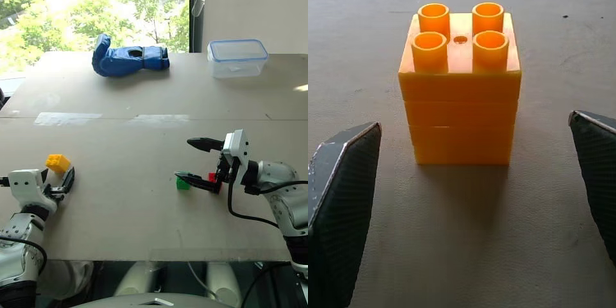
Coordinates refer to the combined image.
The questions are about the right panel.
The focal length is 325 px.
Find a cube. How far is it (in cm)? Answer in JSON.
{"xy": [460, 92], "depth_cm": 9.5}
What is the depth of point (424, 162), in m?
0.116
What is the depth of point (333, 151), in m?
0.074
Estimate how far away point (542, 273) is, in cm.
8.8
